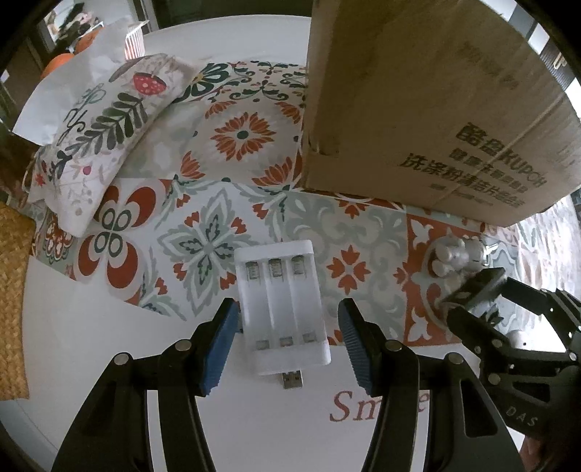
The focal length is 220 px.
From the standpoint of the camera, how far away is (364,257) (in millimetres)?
144

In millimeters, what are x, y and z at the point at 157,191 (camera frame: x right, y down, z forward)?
(-103, -44, 151)

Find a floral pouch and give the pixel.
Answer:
[98,145]

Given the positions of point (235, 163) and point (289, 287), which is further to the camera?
point (235, 163)

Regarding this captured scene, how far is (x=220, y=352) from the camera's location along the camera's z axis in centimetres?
7.8

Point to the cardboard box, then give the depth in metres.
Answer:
(436, 109), 0.064 metres

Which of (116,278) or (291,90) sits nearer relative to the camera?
(116,278)

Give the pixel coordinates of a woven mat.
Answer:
(13, 301)

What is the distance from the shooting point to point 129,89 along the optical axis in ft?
0.40

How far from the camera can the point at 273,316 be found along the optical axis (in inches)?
4.91

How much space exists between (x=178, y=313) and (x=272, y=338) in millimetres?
63

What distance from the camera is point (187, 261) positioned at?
0.452 ft

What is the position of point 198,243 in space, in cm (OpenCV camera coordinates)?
(-6.0, -0.2, 14.1)

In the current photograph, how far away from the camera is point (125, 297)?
0.13 m

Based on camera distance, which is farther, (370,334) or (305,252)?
(305,252)

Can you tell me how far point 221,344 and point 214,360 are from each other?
1.1 centimetres

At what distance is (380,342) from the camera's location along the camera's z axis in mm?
74

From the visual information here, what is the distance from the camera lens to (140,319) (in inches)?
4.91

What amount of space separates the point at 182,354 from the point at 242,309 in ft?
0.20

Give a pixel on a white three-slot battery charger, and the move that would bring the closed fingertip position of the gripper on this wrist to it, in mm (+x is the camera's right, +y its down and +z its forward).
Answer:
[283, 309], offset (-2, 2, -4)

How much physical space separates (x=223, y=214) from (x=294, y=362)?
10.5 centimetres
